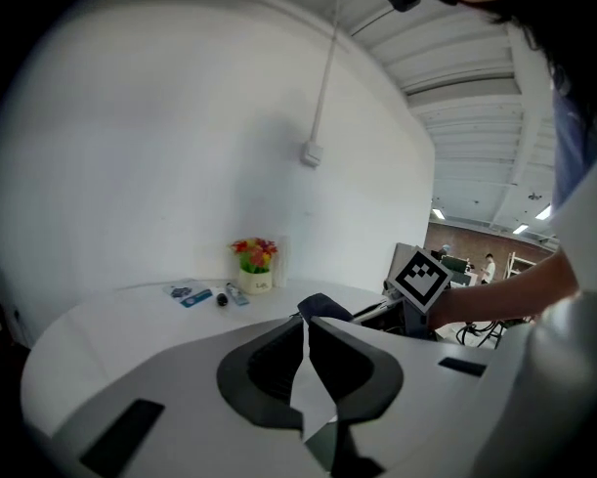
Question: How far are the cloth located at (322, 306) and the spot at pixel (430, 185) from each other, in centimeters?
Answer: 217.4 cm.

Question: What distance is the cloth located at (322, 306) from the camera at, in centimeters?
Answer: 23.5 cm.

Question: How far does the spot at pixel (174, 245) lie from the point of view of this shot, in centimeters?
Answer: 43.2 cm.

Question: What's the distance between the spot at pixel (195, 210) and the spot at pixel (351, 130), in centimeters?
Answer: 85.3 cm.

Question: As seen in the photo, which lies farther from the camera: the spot at pixel (401, 287) or the spot at pixel (273, 141)?
Answer: The spot at pixel (273, 141).

Question: Less than 30 cm from the camera: is that where the spot at pixel (351, 130) is? Yes or no?
Answer: No.

